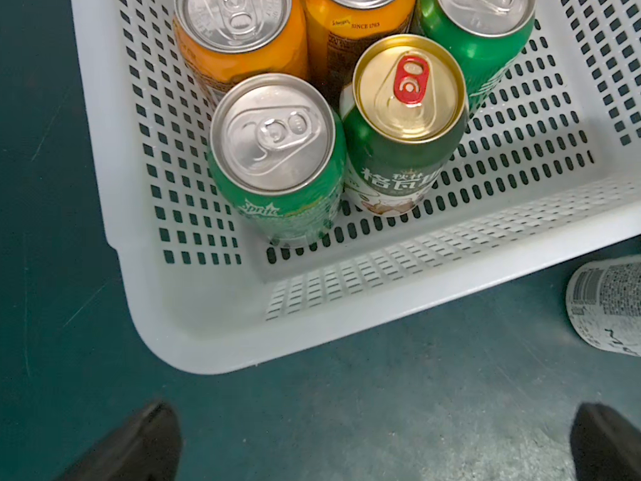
Prompt: Looking down the gripper's axis, how far ahead of the tips is the white perforated plastic basket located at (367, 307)? A rough figure will do.
Response: About 3 in

